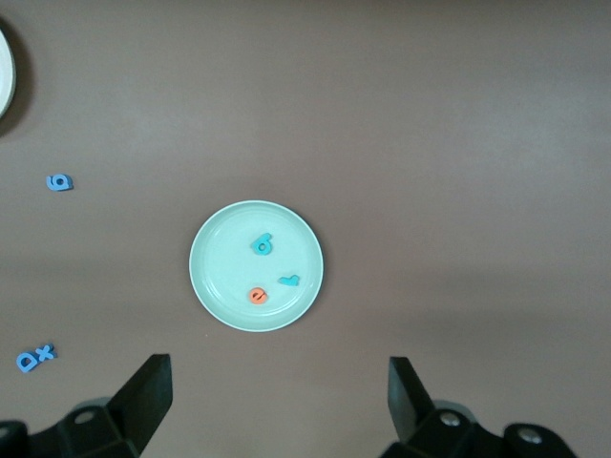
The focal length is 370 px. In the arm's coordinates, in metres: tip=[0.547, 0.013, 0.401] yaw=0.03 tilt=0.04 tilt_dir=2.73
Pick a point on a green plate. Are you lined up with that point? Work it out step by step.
Green plate: at (255, 243)
Where the gripper would land: (307, 244)
Offset right in the picture ~ -0.079 m
Offset up in the picture ~ 0.001 m
Picture right, in the arm's axes = (cos(yaw), sin(yaw)) = (cos(0.03), sin(0.03)) = (1.000, 0.030)
Picture up, in the arm's axes = (-sin(yaw), cos(yaw)) = (-0.030, 1.000)
Move = offset right * picture right + offset up * picture up = -0.079 * (1.000, 0.030) + 0.001 * (-0.030, 1.000) = (-0.079, -0.001) m
Target = tip + move = (0.547, 0.013) + (-0.079, -0.001) = (0.468, 0.012) m
Length of the move = sqrt((-0.079)**2 + (-0.001)**2) = 0.079 m
Lined up (within 0.02 m)? 0.079 >= 0.02, so no
